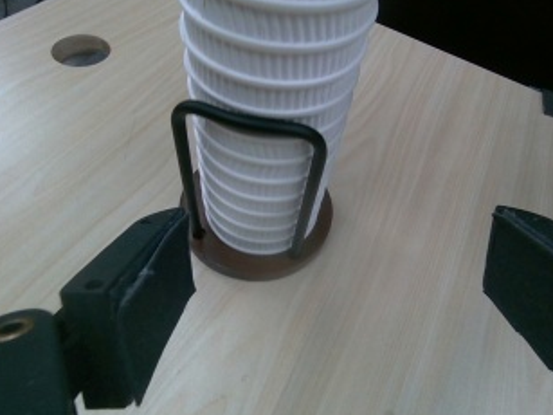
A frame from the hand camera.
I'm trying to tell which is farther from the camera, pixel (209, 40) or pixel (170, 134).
pixel (170, 134)
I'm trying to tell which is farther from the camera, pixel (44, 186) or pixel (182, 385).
pixel (44, 186)
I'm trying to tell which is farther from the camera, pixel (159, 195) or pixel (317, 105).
pixel (159, 195)
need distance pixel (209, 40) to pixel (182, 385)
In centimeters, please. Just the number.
17.8
